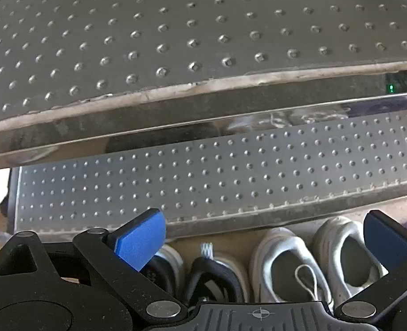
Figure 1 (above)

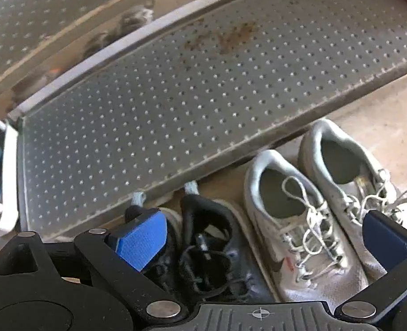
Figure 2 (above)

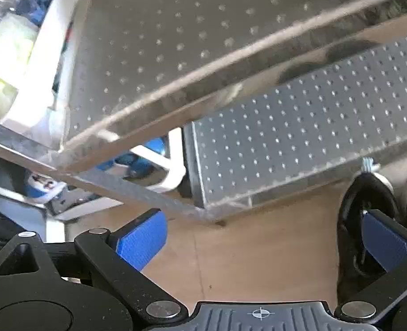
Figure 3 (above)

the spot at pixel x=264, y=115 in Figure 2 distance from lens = 0.44 m
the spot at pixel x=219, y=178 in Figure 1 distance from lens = 0.44 m
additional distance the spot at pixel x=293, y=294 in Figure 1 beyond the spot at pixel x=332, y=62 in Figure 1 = 0.17 m
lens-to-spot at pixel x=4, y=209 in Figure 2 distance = 0.50 m
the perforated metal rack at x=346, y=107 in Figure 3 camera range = 0.43 m
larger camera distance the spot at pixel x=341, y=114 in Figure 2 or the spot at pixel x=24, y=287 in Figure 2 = the spot at pixel x=341, y=114 in Figure 2
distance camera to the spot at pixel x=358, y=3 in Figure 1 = 0.20 m
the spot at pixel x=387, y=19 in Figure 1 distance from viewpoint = 0.19 m
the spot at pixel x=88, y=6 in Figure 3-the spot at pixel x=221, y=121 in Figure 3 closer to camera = the spot at pixel x=88, y=6 in Figure 3
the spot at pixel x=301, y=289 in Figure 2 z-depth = 0.35 m
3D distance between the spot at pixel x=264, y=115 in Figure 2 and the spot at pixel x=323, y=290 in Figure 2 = 0.24 m
